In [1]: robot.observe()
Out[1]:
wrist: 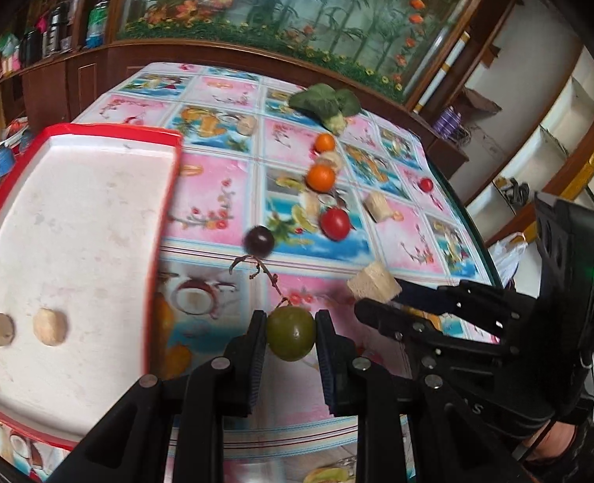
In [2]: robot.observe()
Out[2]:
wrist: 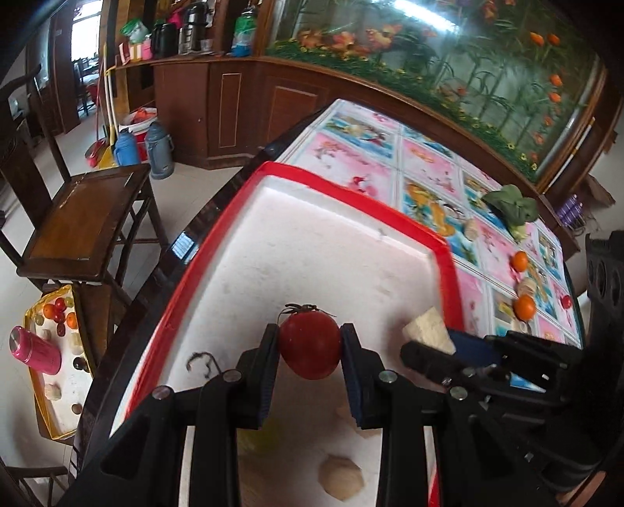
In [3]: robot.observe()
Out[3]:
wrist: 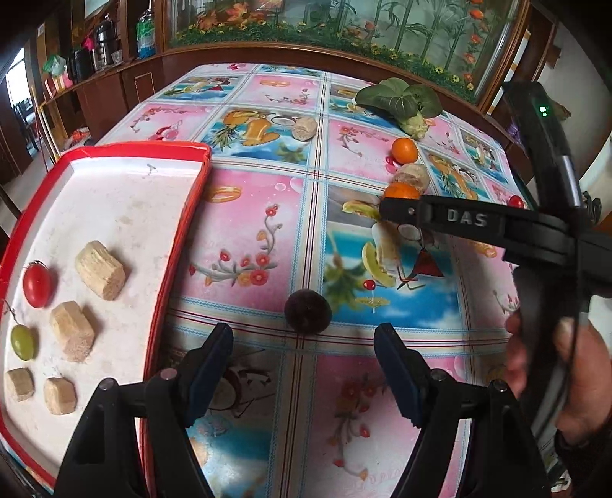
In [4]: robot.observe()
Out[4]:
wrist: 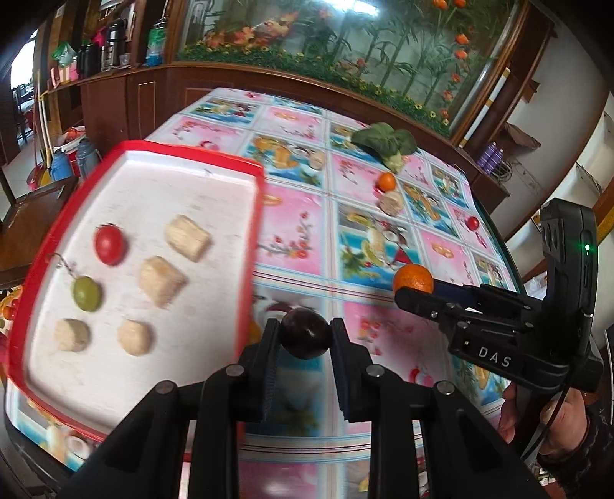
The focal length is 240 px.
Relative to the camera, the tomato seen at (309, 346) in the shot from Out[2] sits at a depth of 10.0 centimetres.
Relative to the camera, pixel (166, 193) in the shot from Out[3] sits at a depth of 16.9 centimetres.
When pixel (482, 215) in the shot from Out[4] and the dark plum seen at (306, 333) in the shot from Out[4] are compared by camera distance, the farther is pixel (482, 215) in the shot from Out[4].
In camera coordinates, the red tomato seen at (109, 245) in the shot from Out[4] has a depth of 14.3 centimetres.
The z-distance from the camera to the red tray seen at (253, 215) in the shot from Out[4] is 23.2 centimetres.
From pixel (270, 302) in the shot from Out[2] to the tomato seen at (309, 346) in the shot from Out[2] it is 6.5 centimetres.
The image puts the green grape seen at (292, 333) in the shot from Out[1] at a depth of 10.4 centimetres.
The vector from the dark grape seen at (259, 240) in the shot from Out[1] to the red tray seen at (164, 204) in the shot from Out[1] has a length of 8.2 centimetres.
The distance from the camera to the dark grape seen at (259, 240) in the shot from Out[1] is 19.2 centimetres.
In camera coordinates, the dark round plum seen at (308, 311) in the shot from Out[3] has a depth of 12.4 centimetres.
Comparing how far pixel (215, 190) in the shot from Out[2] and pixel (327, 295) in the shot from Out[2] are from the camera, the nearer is pixel (327, 295) in the shot from Out[2].
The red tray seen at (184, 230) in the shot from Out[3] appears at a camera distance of 13.2 centimetres.
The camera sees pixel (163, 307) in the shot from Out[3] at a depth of 11.2 centimetres.
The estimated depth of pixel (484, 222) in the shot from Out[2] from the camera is 32.8 centimetres.
